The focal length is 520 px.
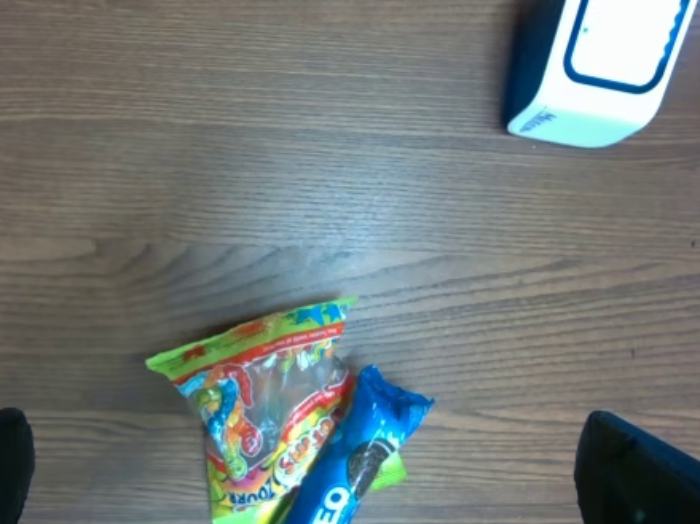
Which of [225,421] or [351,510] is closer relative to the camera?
[225,421]

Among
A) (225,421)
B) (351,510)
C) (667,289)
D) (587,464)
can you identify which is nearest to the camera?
(587,464)

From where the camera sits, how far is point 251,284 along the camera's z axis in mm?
381

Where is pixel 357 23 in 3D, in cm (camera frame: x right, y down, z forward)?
(0.5, -18.6, 40.2)

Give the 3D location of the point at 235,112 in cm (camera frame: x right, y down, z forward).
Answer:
(-8.7, -11.3, 38.1)

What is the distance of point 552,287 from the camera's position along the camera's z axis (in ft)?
1.41

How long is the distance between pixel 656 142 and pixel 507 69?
140 mm

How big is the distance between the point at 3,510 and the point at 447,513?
1.264 feet

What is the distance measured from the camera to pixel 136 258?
0.36m

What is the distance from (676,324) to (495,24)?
0.941ft

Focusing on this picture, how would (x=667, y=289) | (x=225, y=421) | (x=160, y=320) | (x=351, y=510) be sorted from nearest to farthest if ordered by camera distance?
(x=225, y=421) < (x=351, y=510) < (x=160, y=320) < (x=667, y=289)

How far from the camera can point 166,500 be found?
1.197ft

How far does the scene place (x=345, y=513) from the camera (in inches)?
13.35

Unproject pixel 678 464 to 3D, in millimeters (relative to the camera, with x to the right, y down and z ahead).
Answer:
(42, 26, 71)

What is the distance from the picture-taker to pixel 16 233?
0.35m

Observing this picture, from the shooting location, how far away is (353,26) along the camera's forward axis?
0.40m

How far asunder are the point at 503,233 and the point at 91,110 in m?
0.33

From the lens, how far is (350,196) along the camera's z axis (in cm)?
39.8

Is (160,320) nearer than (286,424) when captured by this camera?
No

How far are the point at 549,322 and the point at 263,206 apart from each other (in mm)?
244

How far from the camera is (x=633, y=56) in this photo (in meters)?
0.37

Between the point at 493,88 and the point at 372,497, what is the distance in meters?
0.33

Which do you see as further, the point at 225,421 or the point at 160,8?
the point at 160,8
